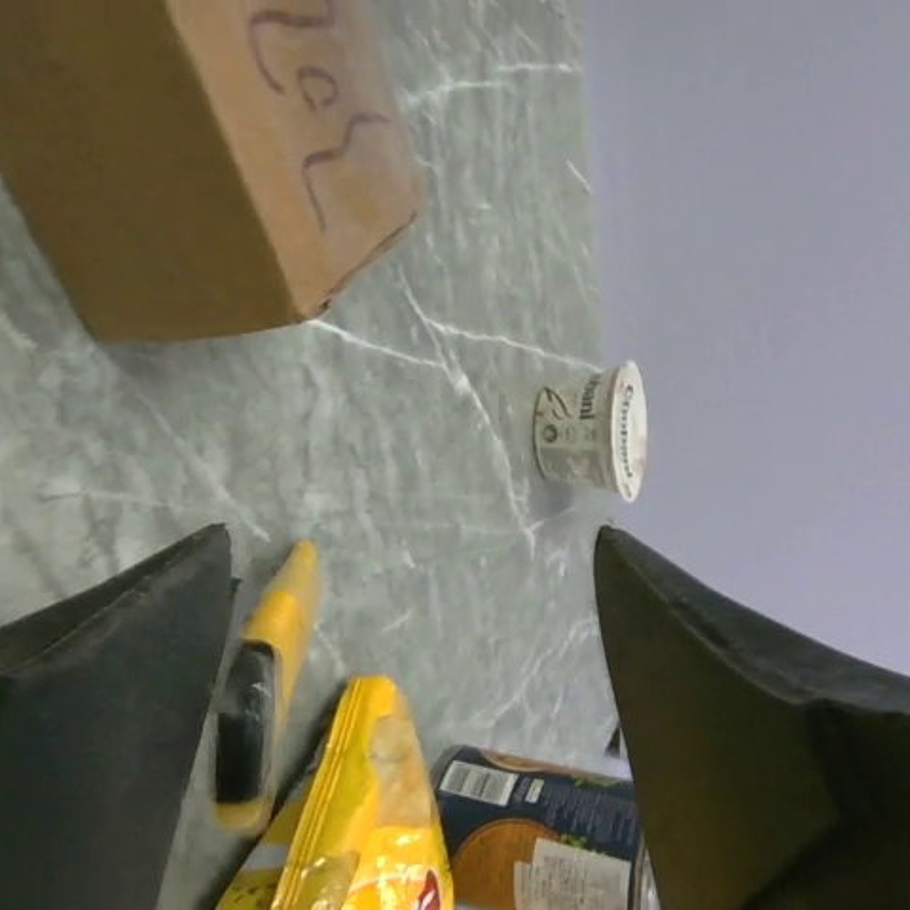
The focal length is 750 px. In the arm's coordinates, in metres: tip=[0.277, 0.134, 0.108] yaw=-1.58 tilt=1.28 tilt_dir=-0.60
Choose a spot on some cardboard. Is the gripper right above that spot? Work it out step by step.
Cardboard: pixel (205, 162)
Where the gripper would land: (82, 527)
Error right in the picture: about -0.022 m (measured in the arm's xy plane; from this camera angle, the point appears right of the landing spot)
Error up in the picture: about 0.077 m
Picture right, in the arm's axes = (cos(yaw), sin(yaw)) = (cos(-1.58), sin(-1.58)) = (-0.009, -1.000)
Picture up, in the arm's axes = (-sin(yaw), cos(yaw)) = (1.000, -0.009)
Move = error right * picture right + error up * picture up = -0.022 * (-0.009, -1.000) + 0.077 * (1.000, -0.009) = (0.077, 0.021) m
Target = tip + move = (0.277, 0.134) + (0.077, 0.021) = (0.354, 0.155) m
Length of the move = sqrt(0.077^2 + 0.021^2) = 0.080 m
Lined up (within 0.02 m)? 0.080 >= 0.02, so no
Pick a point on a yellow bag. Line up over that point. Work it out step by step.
Yellow bag: pixel (353, 842)
Where the gripper would land: (82, 527)
Error right in the picture: about 0.075 m
Error up in the picture: about -0.105 m
Picture right, in the arm's axes = (cos(yaw), sin(yaw)) = (cos(-1.58), sin(-1.58)) = (-0.009, -1.000)
Picture up, in the arm's axes = (-sin(yaw), cos(yaw)) = (1.000, -0.009)
Move = error right * picture right + error up * picture up = 0.075 * (-0.009, -1.000) + (-0.105) * (1.000, -0.009) = (-0.106, -0.074) m
Target = tip + move = (0.277, 0.134) + (-0.106, -0.074) = (0.171, 0.060) m
Length of the move = sqrt((-0.106)^2 + (-0.074)^2) = 0.129 m
Lined up before the move (within 0.02 m)? 0.129 >= 0.02, so no
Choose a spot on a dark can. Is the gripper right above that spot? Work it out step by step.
Dark can: pixel (539, 835)
Where the gripper would land: (82, 527)
Error right in the picture: about 0.190 m
Error up in the picture: about -0.144 m
Picture right, in the arm's axes = (cos(yaw), sin(yaw)) = (cos(-1.58), sin(-1.58)) = (-0.009, -1.000)
Picture up, in the arm's axes = (-sin(yaw), cos(yaw)) = (1.000, -0.009)
Move = error right * picture right + error up * picture up = 0.190 * (-0.009, -1.000) + (-0.144) * (1.000, -0.009) = (-0.146, -0.189) m
Target = tip + move = (0.277, 0.134) + (-0.146, -0.189) = (0.131, -0.055) m
Length of the move = sqrt((-0.146)^2 + (-0.189)^2) = 0.239 m
Lined up (within 0.02 m)? 0.239 >= 0.02, so no
